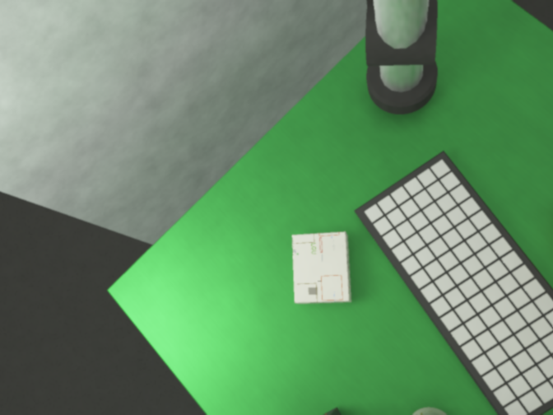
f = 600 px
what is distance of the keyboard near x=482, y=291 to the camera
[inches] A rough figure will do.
28 inches
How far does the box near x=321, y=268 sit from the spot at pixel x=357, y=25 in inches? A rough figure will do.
27 inches
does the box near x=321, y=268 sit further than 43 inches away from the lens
no
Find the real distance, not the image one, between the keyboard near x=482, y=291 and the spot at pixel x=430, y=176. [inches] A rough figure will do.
6 inches
